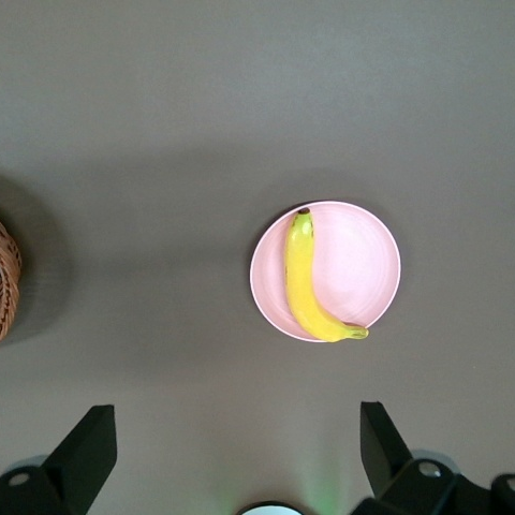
- forward gap from the jaw tips along the approach axis to the pink plate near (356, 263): 39.9 cm
- jaw tip to the banana distance: 39.0 cm
- sideways move to the pink plate: right 13.8 cm
- gripper-frame vertical shift to the pink plate: up 0.8 cm
